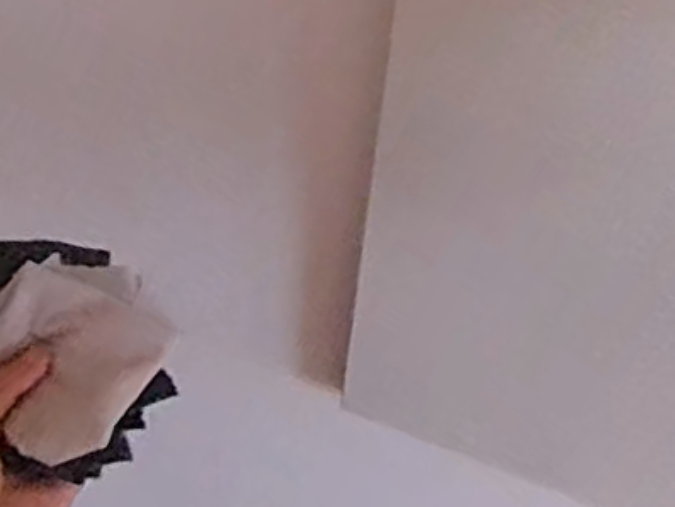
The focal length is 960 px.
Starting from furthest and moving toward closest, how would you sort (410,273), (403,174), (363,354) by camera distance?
(363,354)
(410,273)
(403,174)

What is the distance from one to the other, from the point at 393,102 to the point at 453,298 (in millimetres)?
135

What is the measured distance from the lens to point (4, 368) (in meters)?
0.491

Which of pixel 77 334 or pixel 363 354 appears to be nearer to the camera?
pixel 77 334

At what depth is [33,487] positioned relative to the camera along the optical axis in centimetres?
49.1

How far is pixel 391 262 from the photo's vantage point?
52.4 centimetres

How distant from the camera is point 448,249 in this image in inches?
19.74

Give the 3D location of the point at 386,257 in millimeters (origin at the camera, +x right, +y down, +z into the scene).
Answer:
(27, 2, 517)

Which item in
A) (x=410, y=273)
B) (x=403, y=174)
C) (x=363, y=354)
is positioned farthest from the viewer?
(x=363, y=354)

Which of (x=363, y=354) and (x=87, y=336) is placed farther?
(x=363, y=354)

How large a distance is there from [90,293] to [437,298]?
0.187 meters

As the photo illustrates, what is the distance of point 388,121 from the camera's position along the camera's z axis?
0.444 m

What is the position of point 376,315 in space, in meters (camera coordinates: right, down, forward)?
(0.023, 0.036, 0.563)

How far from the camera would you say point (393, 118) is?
0.443 meters

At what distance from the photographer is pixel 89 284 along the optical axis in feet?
1.640

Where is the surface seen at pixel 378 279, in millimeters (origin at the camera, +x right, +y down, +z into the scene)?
(23, 15, 539)

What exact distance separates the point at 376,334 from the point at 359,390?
6.7cm

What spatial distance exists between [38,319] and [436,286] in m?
0.211

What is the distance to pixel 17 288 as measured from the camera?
0.492 metres

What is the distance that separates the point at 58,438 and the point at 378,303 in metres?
0.190

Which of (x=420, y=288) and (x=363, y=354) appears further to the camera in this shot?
(x=363, y=354)

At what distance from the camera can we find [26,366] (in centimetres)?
49.2

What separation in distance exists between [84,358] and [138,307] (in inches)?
1.49
